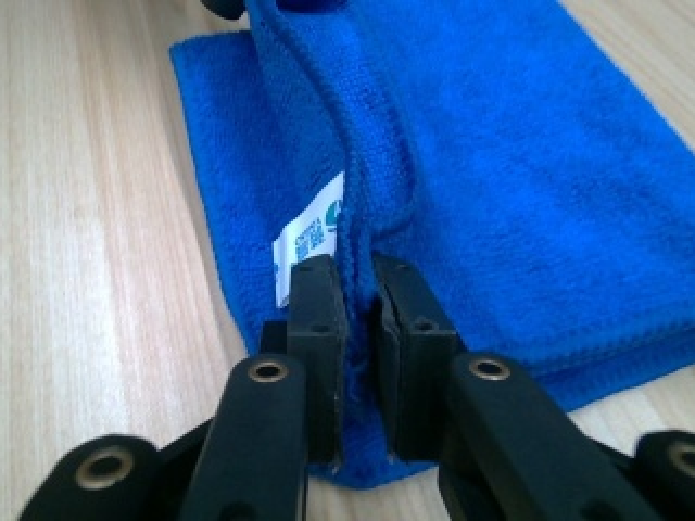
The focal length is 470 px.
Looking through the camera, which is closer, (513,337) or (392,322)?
(392,322)

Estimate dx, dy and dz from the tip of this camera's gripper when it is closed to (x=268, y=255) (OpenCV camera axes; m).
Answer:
(-0.020, -0.008, 0.006)

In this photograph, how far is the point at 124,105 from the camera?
6.39 inches

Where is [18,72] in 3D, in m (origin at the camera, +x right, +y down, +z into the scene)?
(-0.122, -0.070, 0.165)

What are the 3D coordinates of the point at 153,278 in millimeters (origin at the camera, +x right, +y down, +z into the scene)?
(-56, 5, 131)

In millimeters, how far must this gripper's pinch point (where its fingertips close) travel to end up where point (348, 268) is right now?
20

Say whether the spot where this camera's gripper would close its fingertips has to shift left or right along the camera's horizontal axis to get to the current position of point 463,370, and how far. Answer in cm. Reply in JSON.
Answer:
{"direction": "right", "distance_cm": 1.7}

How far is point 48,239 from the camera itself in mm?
134

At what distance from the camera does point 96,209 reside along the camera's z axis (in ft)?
0.46

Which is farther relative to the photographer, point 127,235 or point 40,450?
point 127,235

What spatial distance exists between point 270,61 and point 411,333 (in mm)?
95

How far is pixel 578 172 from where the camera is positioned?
147 millimetres

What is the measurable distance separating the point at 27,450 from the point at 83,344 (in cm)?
2.8

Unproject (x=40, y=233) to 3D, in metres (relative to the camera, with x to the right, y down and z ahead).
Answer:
(-0.092, -0.008, 0.135)

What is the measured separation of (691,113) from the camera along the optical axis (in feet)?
0.61

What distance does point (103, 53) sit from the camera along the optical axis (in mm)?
174

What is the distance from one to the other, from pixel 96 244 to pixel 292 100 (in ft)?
0.23

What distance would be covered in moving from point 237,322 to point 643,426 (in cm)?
10.0

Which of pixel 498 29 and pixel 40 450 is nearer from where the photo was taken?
pixel 40 450

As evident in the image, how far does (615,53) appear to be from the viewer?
7.84 inches

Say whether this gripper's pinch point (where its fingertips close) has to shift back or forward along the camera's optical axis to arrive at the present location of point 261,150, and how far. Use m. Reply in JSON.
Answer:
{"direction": "forward", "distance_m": 0.029}

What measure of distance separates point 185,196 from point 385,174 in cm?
7.0

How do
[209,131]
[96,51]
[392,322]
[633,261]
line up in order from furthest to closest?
[96,51]
[209,131]
[633,261]
[392,322]

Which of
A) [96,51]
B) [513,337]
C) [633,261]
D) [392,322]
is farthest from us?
[96,51]

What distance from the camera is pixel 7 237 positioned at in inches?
5.23

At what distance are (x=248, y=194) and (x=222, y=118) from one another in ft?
0.12

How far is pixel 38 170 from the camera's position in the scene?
0.477 ft
